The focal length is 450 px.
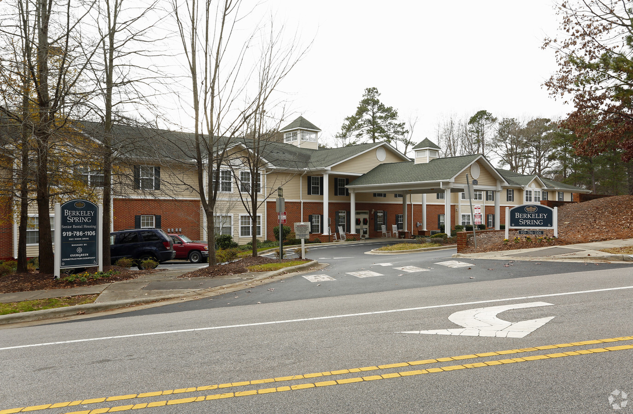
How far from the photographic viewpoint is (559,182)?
196 ft

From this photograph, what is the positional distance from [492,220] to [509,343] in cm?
4560

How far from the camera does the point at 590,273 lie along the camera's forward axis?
11227mm

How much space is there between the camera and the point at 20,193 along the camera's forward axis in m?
14.2

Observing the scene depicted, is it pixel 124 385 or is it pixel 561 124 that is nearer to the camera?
pixel 124 385

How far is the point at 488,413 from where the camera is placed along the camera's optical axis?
3.69m

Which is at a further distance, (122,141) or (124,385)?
(122,141)

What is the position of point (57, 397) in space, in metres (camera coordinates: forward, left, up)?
(4.41, 2.55, -1.88)

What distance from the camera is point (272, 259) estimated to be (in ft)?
59.7

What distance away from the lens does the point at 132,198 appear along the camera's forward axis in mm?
25469

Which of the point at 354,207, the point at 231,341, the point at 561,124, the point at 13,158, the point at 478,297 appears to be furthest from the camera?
the point at 354,207

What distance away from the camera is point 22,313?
928cm

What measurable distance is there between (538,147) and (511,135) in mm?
4115

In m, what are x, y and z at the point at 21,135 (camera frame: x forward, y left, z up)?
(11.96, 7.87, 1.91)

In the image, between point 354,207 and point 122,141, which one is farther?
point 354,207

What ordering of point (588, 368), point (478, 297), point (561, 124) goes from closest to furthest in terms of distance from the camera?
point (588, 368) → point (478, 297) → point (561, 124)

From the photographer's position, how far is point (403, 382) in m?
4.39

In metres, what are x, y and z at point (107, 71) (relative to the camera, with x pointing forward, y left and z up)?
(14.01, 6.53, 4.23)

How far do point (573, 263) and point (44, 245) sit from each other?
1586cm

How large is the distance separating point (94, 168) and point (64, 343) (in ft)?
34.4

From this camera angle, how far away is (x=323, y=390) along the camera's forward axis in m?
4.27

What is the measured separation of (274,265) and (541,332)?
1056 cm

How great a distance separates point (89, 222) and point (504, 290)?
11386 mm
